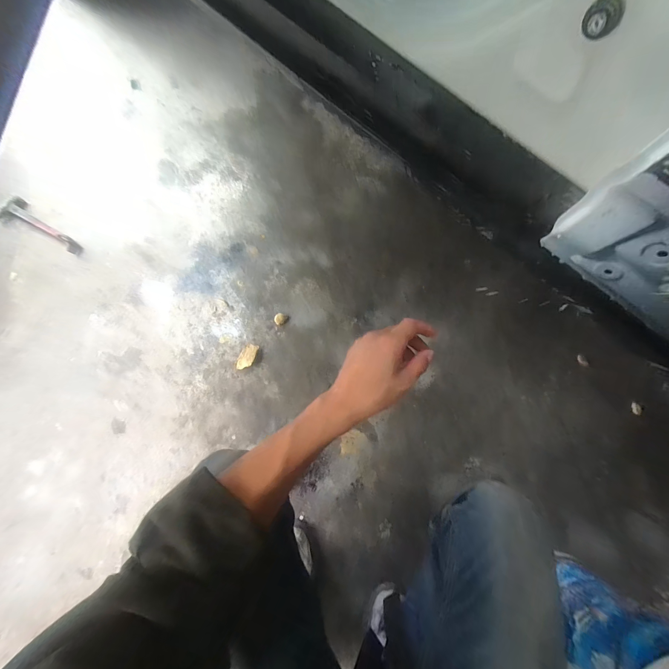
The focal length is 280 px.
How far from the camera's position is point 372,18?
0.38 metres

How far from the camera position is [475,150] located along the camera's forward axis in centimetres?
38.6

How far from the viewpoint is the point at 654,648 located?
0.37 meters

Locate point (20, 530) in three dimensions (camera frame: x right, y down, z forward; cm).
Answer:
(-63.3, 39.5, 56.8)

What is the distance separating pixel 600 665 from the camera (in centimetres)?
38.0

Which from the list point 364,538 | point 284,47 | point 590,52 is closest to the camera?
point 590,52

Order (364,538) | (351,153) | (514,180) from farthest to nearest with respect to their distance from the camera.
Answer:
(351,153)
(364,538)
(514,180)

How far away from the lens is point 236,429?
0.65m

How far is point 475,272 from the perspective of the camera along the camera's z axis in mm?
727

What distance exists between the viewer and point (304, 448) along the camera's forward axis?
267 mm

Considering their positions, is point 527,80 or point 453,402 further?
point 453,402

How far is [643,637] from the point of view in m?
0.39

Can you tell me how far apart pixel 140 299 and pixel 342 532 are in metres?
0.73

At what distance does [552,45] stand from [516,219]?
17.8 cm

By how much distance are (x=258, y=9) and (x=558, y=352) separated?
91.7 cm

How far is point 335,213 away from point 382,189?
0.478ft

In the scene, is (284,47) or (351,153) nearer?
(284,47)

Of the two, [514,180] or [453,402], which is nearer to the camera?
[514,180]

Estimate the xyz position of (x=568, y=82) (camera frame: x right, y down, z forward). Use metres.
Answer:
(0.227, -0.245, 0.273)

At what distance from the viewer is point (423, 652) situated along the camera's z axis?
0.35 meters

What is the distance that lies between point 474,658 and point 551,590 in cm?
11.8

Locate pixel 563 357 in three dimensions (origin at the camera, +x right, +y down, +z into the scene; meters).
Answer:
(0.563, 0.056, 0.691)

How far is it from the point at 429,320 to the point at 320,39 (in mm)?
569
